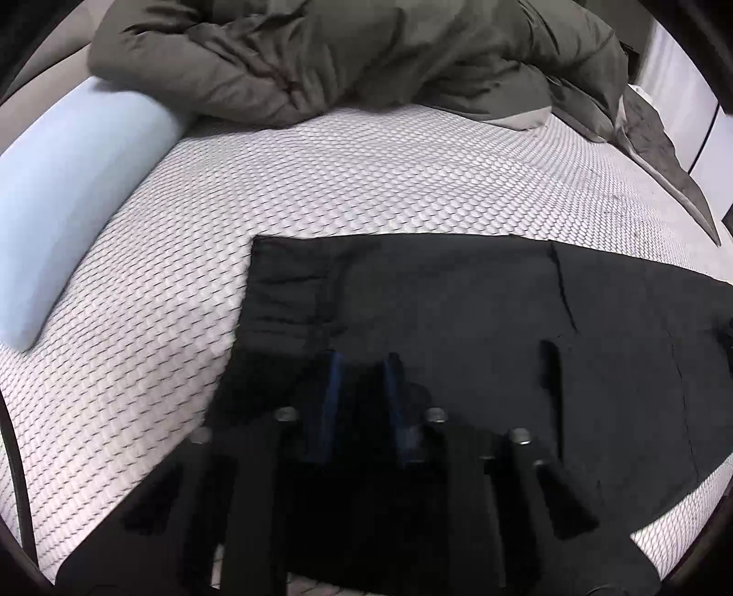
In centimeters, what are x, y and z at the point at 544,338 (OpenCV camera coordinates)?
(11.7, 2.8, 15.2)

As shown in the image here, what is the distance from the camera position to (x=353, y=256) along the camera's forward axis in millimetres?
176

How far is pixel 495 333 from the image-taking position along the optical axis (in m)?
0.153

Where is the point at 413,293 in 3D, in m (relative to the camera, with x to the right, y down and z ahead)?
(0.031, -0.001, 0.164)

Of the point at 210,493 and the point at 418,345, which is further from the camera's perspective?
the point at 418,345

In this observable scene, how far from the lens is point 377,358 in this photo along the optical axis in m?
0.141

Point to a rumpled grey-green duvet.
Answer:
(366,51)

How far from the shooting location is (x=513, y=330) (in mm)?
154

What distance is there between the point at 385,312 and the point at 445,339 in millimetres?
36

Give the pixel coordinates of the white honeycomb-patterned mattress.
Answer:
(321, 184)

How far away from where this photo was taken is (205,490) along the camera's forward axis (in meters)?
0.047

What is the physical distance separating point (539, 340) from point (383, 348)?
101 millimetres

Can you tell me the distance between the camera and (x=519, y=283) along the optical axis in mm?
173

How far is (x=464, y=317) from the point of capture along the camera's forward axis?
0.517 feet

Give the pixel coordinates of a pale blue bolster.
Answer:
(68, 191)

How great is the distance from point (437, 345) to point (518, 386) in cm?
5.4

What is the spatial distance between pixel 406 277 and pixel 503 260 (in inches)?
2.97

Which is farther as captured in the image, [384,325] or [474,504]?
[384,325]

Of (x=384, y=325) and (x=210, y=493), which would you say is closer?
(x=210, y=493)

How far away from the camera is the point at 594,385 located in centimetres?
13.1
